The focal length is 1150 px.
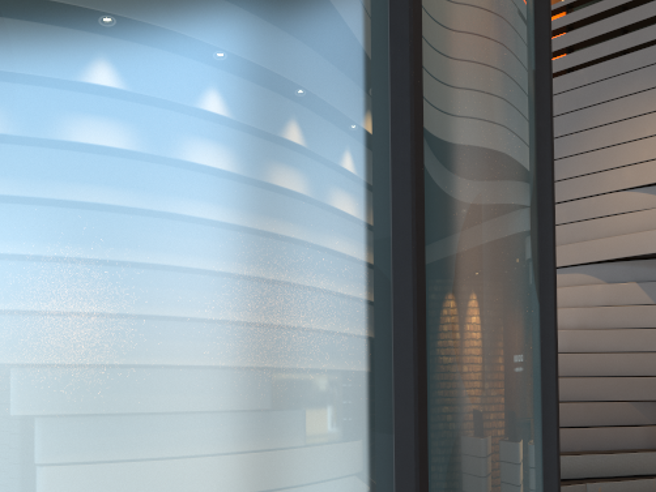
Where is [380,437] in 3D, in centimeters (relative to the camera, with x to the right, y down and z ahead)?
(5, 19, 111)

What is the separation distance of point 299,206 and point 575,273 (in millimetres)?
8358

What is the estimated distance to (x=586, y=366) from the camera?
8375 mm

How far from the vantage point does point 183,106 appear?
95cm

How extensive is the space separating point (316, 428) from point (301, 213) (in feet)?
0.64

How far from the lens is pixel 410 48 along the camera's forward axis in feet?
3.83

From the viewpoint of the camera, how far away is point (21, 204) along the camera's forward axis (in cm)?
85

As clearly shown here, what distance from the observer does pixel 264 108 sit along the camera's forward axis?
3.36 feet

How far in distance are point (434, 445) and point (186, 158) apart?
0.44 m

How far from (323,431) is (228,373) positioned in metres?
0.13

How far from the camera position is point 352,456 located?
42.2 inches

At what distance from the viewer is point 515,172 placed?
1.51 m

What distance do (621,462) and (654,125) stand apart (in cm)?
255

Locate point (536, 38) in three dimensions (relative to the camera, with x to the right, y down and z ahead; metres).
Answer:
(0.32, -0.31, 1.76)

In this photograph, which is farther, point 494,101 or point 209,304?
point 494,101

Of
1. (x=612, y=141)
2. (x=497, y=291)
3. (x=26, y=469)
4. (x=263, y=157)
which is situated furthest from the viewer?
(x=612, y=141)

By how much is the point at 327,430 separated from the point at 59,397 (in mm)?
284

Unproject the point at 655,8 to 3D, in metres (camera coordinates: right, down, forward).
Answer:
(2.45, -1.77, 8.71)

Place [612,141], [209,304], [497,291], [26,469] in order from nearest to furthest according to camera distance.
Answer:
[26,469]
[209,304]
[497,291]
[612,141]

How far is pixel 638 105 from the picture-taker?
8.77 metres

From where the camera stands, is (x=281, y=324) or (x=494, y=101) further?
(x=494, y=101)

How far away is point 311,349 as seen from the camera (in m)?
1.04

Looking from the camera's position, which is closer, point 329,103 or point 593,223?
point 329,103
